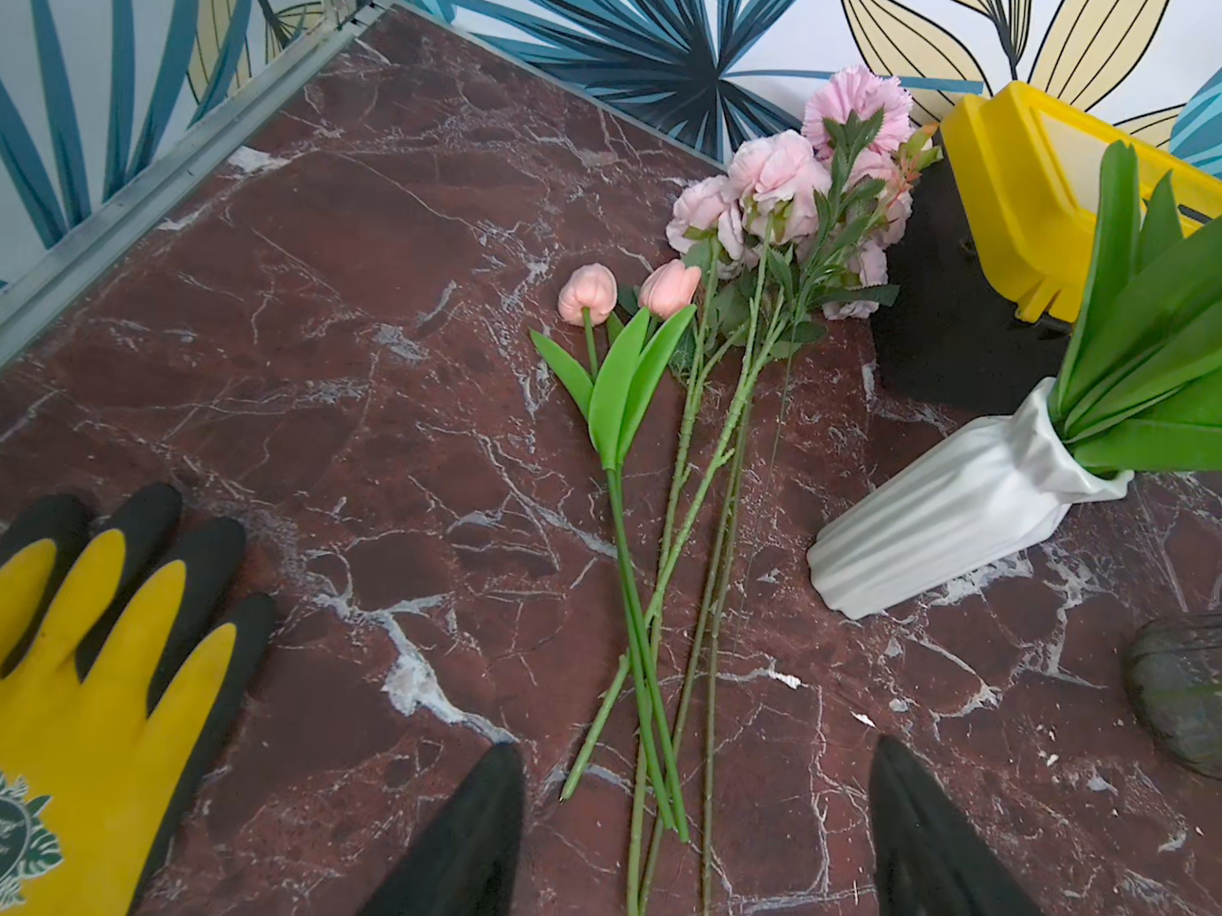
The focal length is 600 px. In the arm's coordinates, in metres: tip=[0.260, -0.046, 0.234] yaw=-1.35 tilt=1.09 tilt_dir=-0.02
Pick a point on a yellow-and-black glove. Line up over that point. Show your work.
Yellow-and-black glove: at (31, 677)
Spot straight below the gripper: (492, 805)
Error right in the image ≈ -0.175 m
Error up in the image ≈ 0.036 m
Image right, in the arm's axes = (cos(yaw), sin(yaw)) = (cos(-1.35), sin(-1.35)) = (0.219, -0.976)
Image up, in the arm's axes = (-sin(yaw), cos(yaw)) = (0.976, 0.219)
Move = error right * image right + error up * image up = -0.175 * (0.219, -0.976) + 0.036 * (0.976, 0.219) = (-0.003, 0.179) m
New position = tip + move = (0.260, -0.046) + (-0.003, 0.179) = (0.257, 0.133) m
Distance to move = sqrt((-0.003)^2 + 0.179^2) = 0.179 m
Lined up before the move (within 0.02 m)? 0.179 >= 0.02, so no
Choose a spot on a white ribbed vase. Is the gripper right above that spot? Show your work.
White ribbed vase: at (951, 520)
Spot straight below the gripper: (492, 805)
Error right in the image ≈ 0.177 m
Error up in the image ≈ 0.108 m
Image right, in the arm's axes = (cos(yaw), sin(yaw)) = (cos(-1.35), sin(-1.35)) = (0.219, -0.976)
Image up, in the arm's axes = (-sin(yaw), cos(yaw)) = (0.976, 0.219)
Move = error right * image right + error up * image up = 0.177 * (0.219, -0.976) + 0.108 * (0.976, 0.219) = (0.144, -0.149) m
New position = tip + move = (0.260, -0.046) + (0.144, -0.149) = (0.404, -0.195) m
Distance to move = sqrt(0.144^2 + (-0.149)^2) = 0.207 m
Lined up (within 0.02 m)? 0.207 >= 0.02, so no
